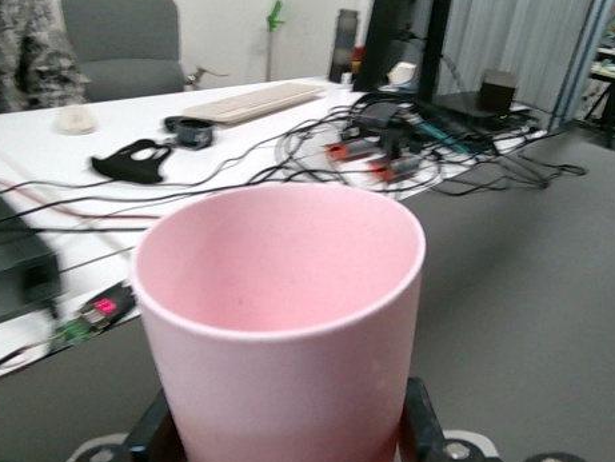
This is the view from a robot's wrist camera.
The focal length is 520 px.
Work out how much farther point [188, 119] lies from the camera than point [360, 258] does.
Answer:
84.2 centimetres
